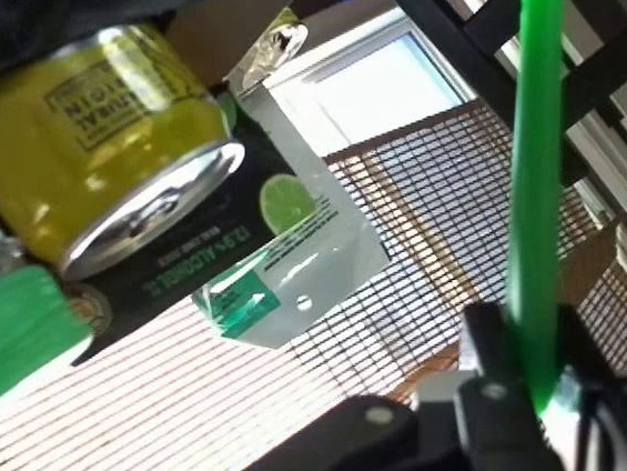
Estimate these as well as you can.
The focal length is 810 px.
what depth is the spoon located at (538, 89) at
14.8 centimeters.
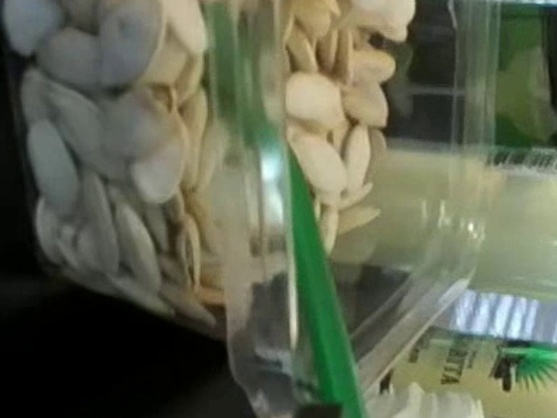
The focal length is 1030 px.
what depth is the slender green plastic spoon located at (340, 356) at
18.8 centimeters.
